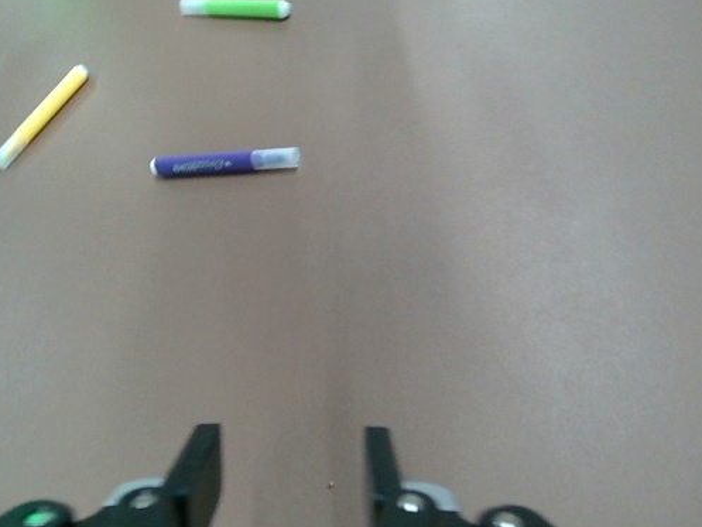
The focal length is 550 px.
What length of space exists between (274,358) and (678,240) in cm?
24.9

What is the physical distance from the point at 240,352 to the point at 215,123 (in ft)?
0.715

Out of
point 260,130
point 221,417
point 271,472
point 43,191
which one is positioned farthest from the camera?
point 43,191

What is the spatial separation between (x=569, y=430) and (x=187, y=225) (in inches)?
11.87

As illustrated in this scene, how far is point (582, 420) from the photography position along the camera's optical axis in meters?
0.286

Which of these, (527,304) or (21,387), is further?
(21,387)

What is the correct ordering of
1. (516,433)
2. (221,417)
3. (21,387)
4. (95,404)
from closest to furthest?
1. (516,433)
2. (221,417)
3. (95,404)
4. (21,387)

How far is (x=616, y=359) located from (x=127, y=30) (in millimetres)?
571

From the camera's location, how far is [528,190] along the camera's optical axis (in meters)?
0.358

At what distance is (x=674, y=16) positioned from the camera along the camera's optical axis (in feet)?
1.290

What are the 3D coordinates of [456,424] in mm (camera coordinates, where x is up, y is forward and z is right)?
(-88, 301, 58)

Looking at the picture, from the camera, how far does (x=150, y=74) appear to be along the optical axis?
534 mm

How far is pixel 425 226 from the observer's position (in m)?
0.365

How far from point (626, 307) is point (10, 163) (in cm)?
55.3

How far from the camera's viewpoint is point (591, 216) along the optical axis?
338 millimetres

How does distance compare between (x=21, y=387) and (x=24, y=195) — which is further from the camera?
(x=24, y=195)

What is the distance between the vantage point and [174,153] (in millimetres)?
468

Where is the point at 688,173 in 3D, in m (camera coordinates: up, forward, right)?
(0.055, 0.335, 0.204)

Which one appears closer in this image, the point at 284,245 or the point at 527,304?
the point at 527,304

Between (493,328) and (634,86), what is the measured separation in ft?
0.654

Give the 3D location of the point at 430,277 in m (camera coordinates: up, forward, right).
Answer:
(-0.009, 0.347, 0.050)

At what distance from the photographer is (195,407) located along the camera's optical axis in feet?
1.140

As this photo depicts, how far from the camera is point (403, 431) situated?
307 millimetres
